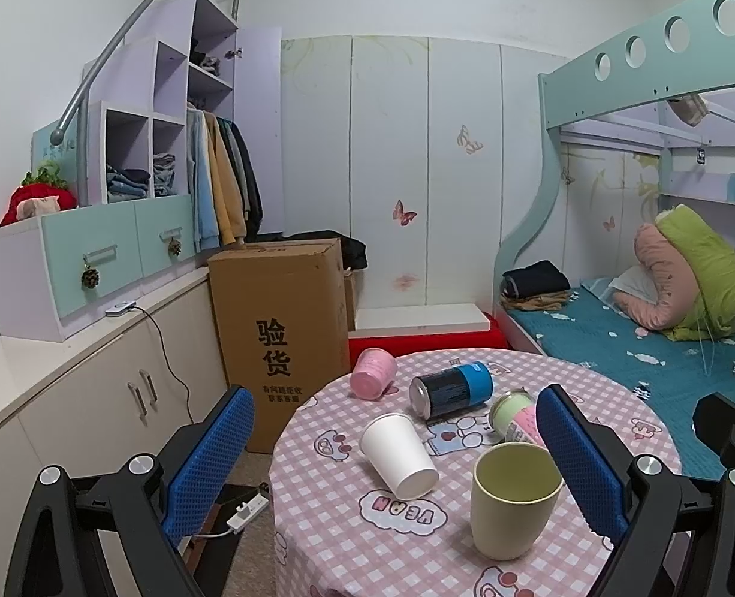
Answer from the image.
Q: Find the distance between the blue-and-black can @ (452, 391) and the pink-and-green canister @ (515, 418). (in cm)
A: 10.9
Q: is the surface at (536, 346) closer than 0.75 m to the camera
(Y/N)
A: N
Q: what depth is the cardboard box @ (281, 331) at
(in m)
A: 1.260
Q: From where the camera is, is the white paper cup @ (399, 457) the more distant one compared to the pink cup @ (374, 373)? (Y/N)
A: N
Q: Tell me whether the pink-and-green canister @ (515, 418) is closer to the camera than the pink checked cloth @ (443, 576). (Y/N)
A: N
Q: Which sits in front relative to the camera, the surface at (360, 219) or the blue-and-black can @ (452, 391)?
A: blue-and-black can @ (452, 391)
